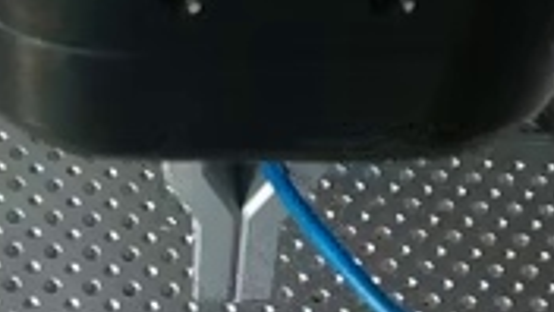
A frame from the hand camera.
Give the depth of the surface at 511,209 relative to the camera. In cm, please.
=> About 56.4 cm
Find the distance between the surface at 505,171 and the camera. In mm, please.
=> About 577 mm
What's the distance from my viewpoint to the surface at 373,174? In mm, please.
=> About 554 mm
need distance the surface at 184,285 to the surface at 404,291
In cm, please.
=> About 11.8 cm
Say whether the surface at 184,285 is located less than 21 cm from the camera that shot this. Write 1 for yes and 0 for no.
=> 0
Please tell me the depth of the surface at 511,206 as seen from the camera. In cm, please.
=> About 56.5 cm
